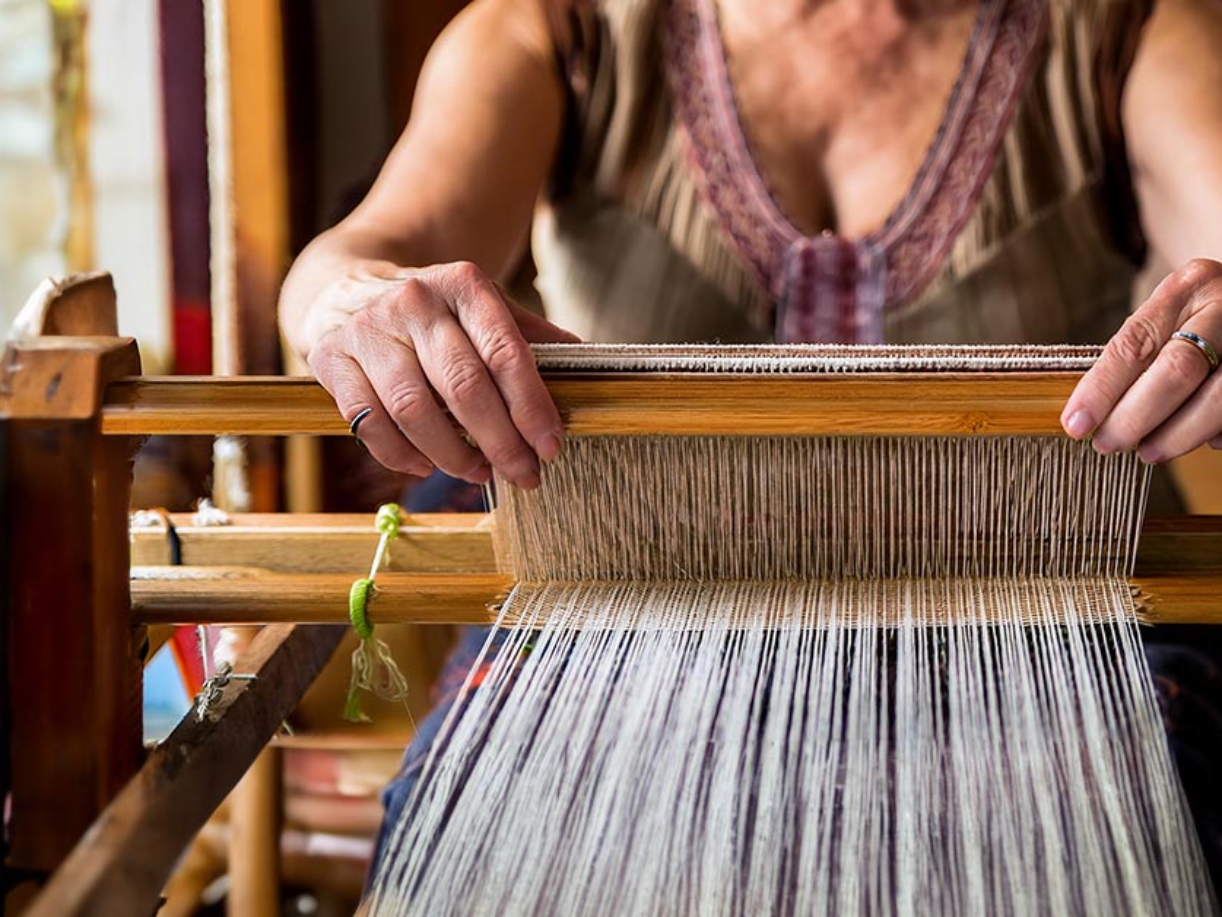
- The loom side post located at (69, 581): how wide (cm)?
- 5.3 cm.
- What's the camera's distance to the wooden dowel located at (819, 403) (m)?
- 0.927 m.
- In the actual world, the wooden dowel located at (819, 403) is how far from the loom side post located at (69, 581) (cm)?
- 35.4 cm.
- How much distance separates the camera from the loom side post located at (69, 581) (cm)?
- 95.4 cm.
